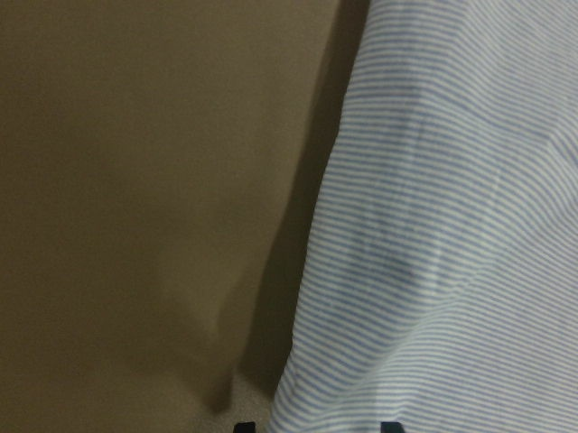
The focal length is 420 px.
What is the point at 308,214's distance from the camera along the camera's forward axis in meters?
0.166

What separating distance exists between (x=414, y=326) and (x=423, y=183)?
52 mm

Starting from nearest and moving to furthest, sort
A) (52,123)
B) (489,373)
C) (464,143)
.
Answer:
(52,123) < (464,143) < (489,373)

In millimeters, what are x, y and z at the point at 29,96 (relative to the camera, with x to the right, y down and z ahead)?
(-81, -38, 130)

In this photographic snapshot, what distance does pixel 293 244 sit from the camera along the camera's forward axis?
0.165 metres

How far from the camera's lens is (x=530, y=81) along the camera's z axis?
0.578 ft

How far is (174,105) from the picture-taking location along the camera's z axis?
145 mm

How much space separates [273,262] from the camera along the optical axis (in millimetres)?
163

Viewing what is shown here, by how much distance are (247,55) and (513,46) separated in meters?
0.110

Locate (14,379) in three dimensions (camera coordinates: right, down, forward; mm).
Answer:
(-91, 53, 139)

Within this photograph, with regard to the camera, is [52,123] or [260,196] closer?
[52,123]

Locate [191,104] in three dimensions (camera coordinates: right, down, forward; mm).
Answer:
(-34, -40, 146)

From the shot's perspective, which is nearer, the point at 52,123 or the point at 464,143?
the point at 52,123

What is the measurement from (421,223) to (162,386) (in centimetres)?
11.2

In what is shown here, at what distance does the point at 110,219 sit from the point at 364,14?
0.122 metres

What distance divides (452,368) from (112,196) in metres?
0.158

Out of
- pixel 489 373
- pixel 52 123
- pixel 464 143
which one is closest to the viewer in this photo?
pixel 52 123

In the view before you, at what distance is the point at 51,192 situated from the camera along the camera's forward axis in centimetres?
13.6

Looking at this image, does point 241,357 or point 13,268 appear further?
point 241,357

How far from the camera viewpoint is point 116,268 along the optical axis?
0.145 metres

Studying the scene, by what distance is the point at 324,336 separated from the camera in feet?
0.497

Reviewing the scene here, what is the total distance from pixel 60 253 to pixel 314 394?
100mm

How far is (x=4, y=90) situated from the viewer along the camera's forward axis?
0.128 metres
